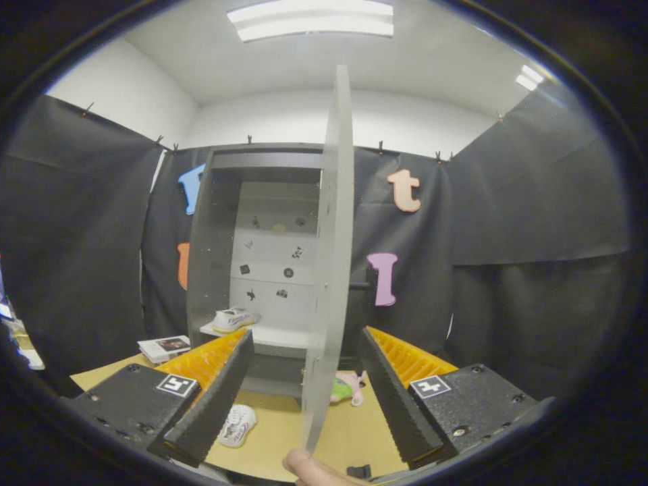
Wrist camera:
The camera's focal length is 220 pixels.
(1) how far between the point at (243, 258) and the point at (274, 251)
Answer in cm. Digits only.
Solution: 13
(2) Tell me the distance between the point at (238, 221) and the point at (130, 300). Answer in cm. Digits only.
Solution: 87
(3) In three-dimensional space, how far apart are the point at (424, 212) and the point at (345, 376), in cm? Digits only.
Solution: 95
(4) Is the point at (424, 212) farther from the camera than the point at (274, 251)?
Solution: Yes.
(5) Depth reading at the point at (345, 376), in cm? Digits only.
Solution: 73
(6) Which is closer: the point at (298, 111), the point at (238, 221)?
Solution: point at (238, 221)
(7) Range to the point at (243, 258), in cm? Digits only.
Solution: 81
